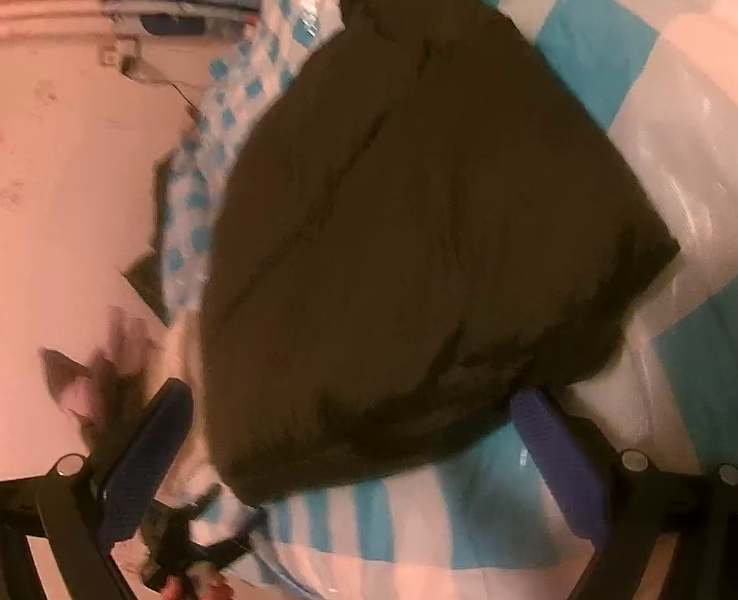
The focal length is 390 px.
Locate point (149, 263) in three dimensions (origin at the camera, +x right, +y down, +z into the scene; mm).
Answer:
(-559, -86, 890)

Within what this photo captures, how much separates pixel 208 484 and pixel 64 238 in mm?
892

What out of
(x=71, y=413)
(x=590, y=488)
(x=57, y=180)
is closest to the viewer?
(x=590, y=488)

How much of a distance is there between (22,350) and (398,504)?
1.116m

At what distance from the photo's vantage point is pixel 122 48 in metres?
0.875

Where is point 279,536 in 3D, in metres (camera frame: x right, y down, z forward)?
(-0.103, 0.287, 0.403)

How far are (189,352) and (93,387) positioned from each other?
21.4cm

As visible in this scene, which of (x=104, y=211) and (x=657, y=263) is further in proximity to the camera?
(x=104, y=211)

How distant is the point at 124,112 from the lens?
1127mm

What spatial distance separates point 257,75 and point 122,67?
0.638m

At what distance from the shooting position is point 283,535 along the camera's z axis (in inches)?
15.37

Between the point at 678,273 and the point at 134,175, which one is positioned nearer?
the point at 678,273

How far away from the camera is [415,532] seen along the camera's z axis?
0.181 meters

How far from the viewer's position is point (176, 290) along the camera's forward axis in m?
0.821

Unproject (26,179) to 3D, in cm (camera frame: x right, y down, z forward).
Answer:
(-117.3, -39.1, 91.3)

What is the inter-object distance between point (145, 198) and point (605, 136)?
1.303 m

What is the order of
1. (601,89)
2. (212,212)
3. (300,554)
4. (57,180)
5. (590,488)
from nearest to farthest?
(590,488) → (601,89) → (300,554) → (212,212) → (57,180)

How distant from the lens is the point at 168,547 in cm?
35.0

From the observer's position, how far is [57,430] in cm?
73.5

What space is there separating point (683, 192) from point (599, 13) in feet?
0.221

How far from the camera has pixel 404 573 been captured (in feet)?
0.599

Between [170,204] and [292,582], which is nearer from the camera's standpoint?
[292,582]

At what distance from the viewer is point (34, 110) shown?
97.2 cm
